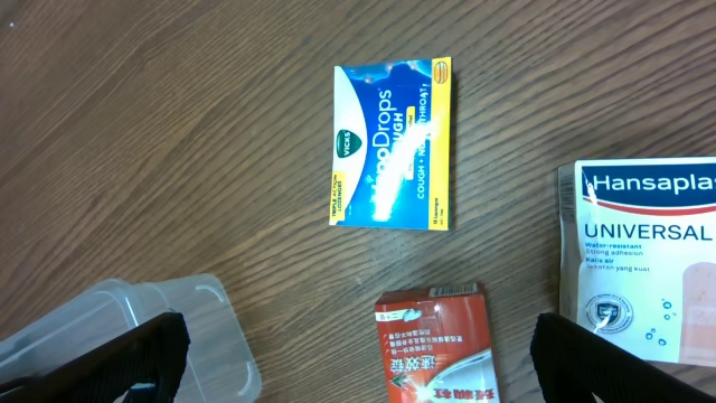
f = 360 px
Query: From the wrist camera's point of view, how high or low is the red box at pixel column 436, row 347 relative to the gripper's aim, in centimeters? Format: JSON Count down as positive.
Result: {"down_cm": 10.7}
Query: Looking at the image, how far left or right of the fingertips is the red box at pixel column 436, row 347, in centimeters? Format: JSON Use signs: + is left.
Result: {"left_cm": -5.1}
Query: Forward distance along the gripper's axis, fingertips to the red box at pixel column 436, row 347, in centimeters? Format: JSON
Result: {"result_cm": 9.6}
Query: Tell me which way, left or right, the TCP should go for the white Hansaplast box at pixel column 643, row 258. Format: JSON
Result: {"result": "right"}
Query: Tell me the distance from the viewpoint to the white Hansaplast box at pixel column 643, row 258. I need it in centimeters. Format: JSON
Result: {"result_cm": 18.6}
